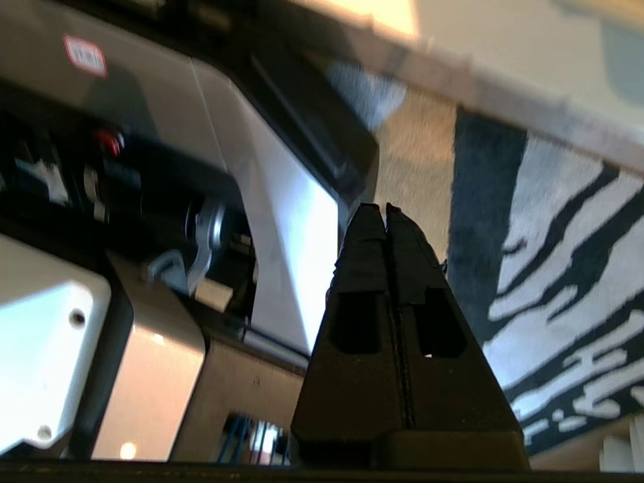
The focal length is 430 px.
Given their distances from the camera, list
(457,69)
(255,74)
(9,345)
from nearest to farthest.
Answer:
(9,345) → (255,74) → (457,69)

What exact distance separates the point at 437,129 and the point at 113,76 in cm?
38.0

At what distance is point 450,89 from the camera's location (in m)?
0.512

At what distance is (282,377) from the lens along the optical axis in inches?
9.77

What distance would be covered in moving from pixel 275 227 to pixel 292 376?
0.172m

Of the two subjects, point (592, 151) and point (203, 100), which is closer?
point (203, 100)

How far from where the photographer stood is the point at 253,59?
32.9 centimetres

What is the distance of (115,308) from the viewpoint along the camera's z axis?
0.849 ft

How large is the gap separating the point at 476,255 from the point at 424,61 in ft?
1.089

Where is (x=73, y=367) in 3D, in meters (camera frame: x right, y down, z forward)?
(-0.142, 0.072, 0.251)

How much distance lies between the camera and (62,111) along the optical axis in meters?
0.393

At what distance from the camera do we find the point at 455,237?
68.1cm

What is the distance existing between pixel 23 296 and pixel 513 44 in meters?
0.491

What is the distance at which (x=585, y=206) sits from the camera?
56.3 cm

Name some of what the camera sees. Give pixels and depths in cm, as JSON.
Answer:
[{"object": "striped rug", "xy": [616, 268], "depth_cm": 61.9}]

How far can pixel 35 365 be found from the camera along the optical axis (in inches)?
9.60

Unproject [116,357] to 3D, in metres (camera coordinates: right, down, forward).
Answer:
(-0.119, 0.068, 0.254)
